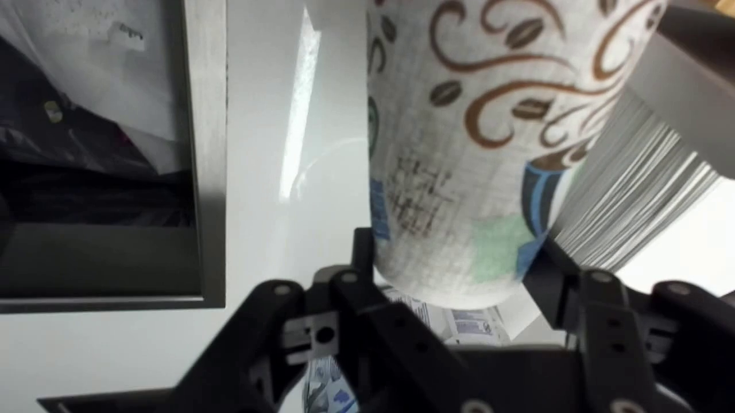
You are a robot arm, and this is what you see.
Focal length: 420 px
Checking: how far is the cup at (482, 172) from my camera right now? ~9.5 cm
Tell me the distance between the cup at (482, 172) and point (634, 75). ~14.9 cm
Point (636, 202) and point (443, 165): distance? ~15.2 cm
distance from camera to point (134, 120)? ~39.3 cm
